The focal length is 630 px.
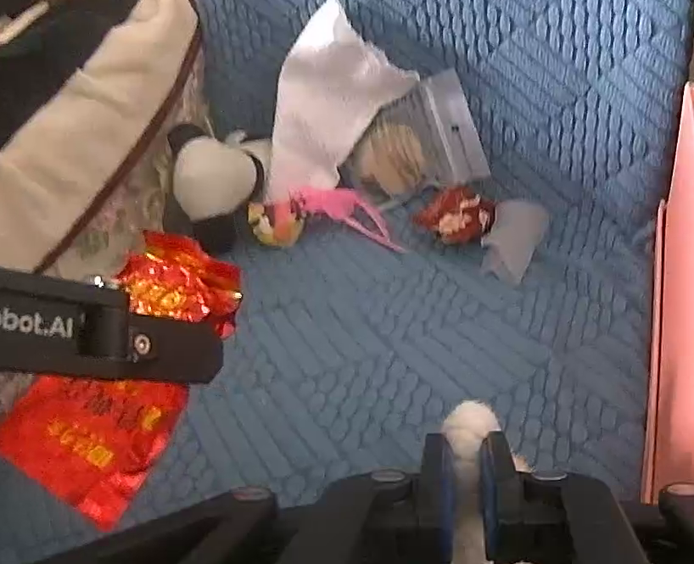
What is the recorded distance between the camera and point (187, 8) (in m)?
0.453

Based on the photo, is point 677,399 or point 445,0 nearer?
point 677,399

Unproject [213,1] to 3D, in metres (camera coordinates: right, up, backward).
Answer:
(-0.108, 0.211, -0.441)

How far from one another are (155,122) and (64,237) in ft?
0.364

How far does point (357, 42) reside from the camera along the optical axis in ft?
1.343

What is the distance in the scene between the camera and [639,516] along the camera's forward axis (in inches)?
3.28

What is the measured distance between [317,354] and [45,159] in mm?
216

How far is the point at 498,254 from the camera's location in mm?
388

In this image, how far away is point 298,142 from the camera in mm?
460

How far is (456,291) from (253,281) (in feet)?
0.449

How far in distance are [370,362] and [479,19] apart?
0.229 metres

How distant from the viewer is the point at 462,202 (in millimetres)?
410

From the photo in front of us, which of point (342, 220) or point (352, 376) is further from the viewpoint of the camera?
point (342, 220)

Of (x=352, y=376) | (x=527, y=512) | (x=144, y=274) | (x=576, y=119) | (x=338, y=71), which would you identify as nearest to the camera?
(x=527, y=512)

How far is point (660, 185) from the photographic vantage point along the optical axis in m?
0.368

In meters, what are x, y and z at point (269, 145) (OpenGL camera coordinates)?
(-0.061, 0.103, -0.472)

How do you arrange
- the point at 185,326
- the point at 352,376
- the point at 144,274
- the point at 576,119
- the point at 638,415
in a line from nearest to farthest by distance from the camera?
the point at 185,326 < the point at 144,274 < the point at 638,415 < the point at 352,376 < the point at 576,119

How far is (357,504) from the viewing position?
0.090m

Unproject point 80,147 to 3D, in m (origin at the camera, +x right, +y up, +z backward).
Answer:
(-0.181, 0.089, -0.391)

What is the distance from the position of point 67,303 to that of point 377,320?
0.881 feet

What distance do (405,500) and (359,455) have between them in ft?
0.685

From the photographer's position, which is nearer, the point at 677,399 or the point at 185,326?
the point at 185,326

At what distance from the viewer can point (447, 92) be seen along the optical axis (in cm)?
42.4
